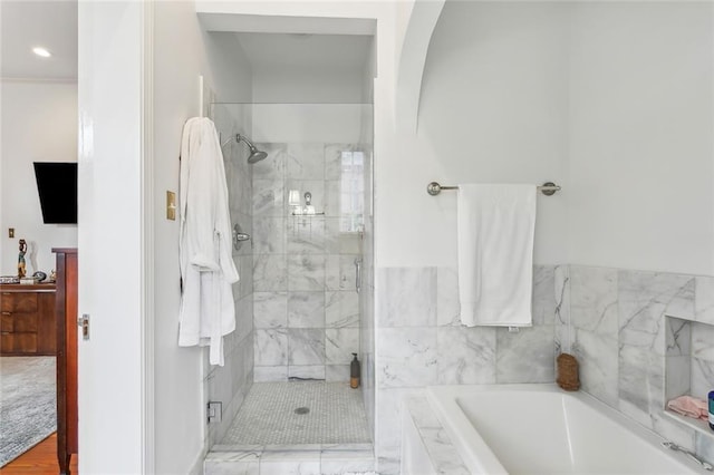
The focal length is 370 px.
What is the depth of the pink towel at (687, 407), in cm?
132.8
